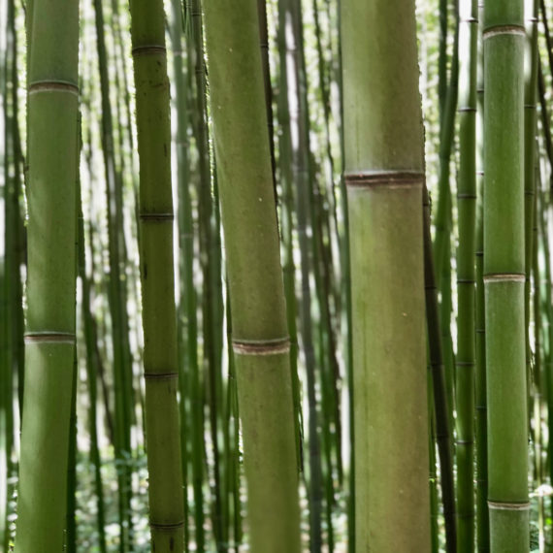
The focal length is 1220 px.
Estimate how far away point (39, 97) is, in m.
2.436
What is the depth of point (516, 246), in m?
2.771
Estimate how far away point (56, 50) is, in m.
2.445
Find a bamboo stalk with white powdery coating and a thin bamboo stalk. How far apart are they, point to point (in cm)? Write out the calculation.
Bamboo stalk with white powdery coating: at (506, 276), depth ≈ 278.4 cm
Thin bamboo stalk: at (478, 311), depth ≈ 377.2 cm
Offset in the image plane ≈ 14.8 cm
Depth offset = 377.2 - 278.4 = 98.8 cm
Total distance = √(offset in the image plane² + depth offset²) = √(14.8² + 98.8²) = 99.9 cm
